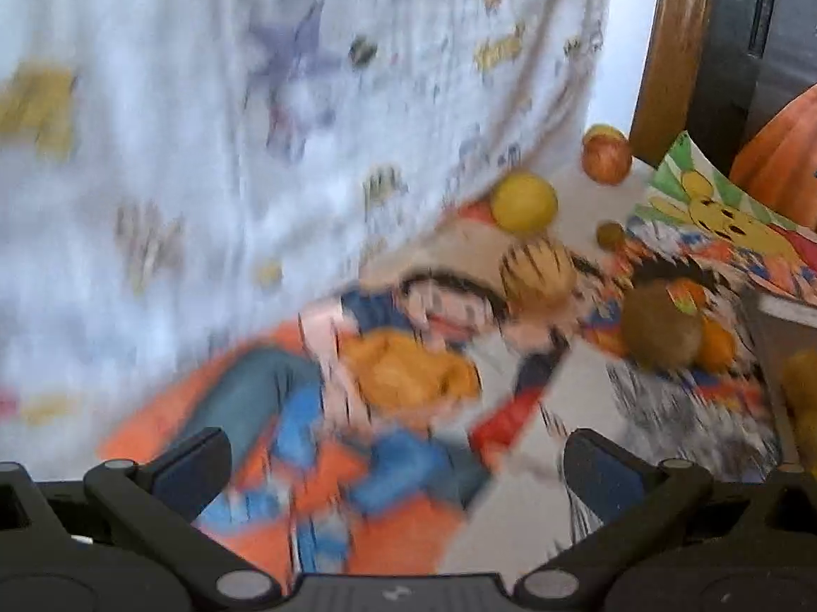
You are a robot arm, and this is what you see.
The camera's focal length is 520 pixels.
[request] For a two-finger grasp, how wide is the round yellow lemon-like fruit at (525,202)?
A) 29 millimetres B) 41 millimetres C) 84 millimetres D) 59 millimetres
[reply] D) 59 millimetres
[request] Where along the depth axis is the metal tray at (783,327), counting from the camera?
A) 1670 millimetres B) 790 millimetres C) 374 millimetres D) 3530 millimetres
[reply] C) 374 millimetres
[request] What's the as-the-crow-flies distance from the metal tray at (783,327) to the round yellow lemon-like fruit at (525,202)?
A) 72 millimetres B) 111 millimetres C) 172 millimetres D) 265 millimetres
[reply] D) 265 millimetres
